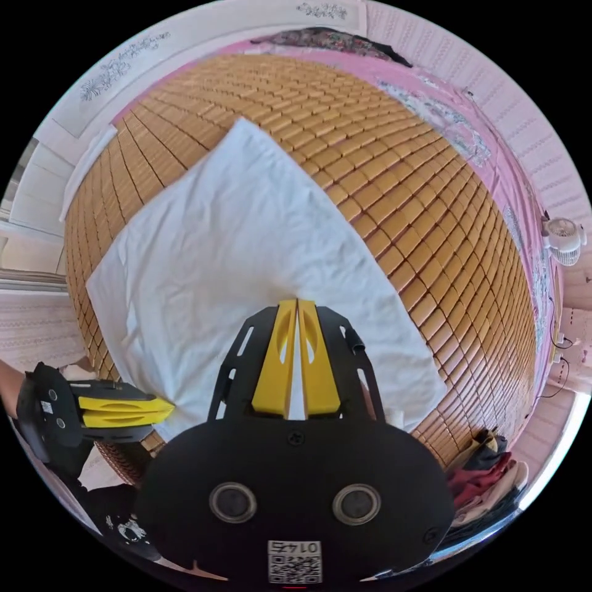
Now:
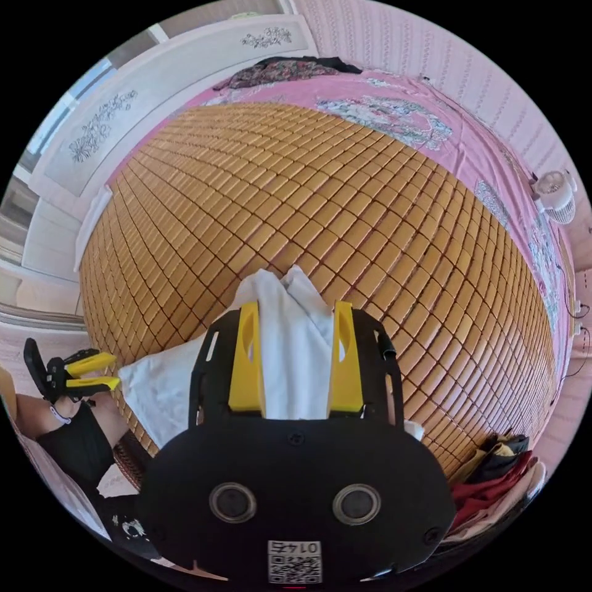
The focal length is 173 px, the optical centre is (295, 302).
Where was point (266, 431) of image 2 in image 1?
on the gripper
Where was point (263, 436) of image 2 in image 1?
on the gripper
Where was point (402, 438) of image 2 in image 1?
on the gripper
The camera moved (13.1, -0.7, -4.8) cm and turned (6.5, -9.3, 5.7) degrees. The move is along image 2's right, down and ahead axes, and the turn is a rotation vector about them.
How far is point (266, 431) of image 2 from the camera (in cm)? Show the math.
In image 1: it moves with the camera, so can't triangulate
Depth by eye ≈ 4.5 cm
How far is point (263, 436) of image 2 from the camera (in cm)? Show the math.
In image 1: it moves with the camera, so can't triangulate
Depth by eye ≈ 4.4 cm
